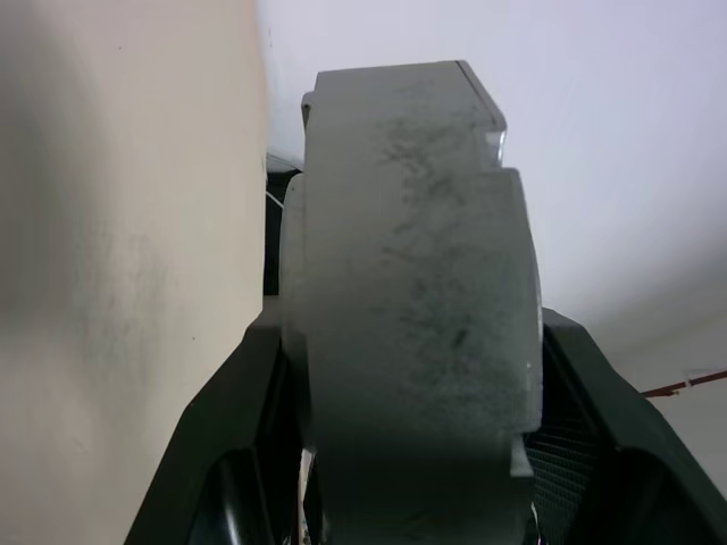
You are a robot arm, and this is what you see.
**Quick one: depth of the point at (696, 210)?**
About 91.8 cm from the camera.

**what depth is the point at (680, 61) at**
It's 76.0 cm away.

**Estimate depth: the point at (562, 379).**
I'd say 6.4 cm.

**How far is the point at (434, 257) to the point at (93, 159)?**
16.8 cm

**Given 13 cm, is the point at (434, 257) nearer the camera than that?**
yep

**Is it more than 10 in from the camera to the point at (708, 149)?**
yep

